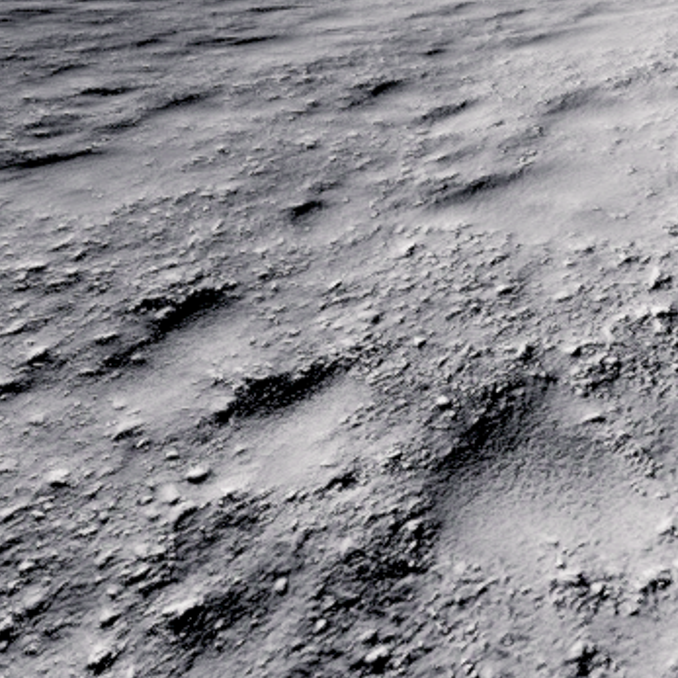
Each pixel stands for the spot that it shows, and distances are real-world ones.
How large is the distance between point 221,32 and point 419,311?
765 cm

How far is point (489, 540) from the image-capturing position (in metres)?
2.38

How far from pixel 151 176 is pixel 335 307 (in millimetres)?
2672

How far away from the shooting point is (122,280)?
447 cm

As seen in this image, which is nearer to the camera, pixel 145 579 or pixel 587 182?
pixel 145 579

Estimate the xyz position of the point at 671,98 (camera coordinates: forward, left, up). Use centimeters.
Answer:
(516, -295, 213)

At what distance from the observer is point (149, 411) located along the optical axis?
344cm

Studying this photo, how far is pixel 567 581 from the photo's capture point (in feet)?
7.09

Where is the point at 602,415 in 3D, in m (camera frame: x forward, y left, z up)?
(2.71, -1.21, -0.35)

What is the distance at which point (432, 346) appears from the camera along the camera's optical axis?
339cm

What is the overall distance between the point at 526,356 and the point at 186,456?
1.76 m

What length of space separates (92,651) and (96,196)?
396 cm

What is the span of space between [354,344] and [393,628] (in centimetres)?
169

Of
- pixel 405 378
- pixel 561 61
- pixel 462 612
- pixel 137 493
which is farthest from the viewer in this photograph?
pixel 561 61

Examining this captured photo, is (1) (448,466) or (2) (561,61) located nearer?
(1) (448,466)

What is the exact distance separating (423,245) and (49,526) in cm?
267

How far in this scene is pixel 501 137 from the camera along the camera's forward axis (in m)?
5.37

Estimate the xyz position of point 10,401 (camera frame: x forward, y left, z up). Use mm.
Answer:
(3641, 1707, -337)

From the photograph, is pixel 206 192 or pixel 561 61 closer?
pixel 206 192

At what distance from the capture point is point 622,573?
212 cm

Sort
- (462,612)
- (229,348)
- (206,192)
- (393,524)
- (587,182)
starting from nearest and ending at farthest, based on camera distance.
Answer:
(462,612) → (393,524) → (229,348) → (587,182) → (206,192)

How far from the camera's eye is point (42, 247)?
4.95 meters

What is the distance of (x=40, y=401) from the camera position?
3.61 m
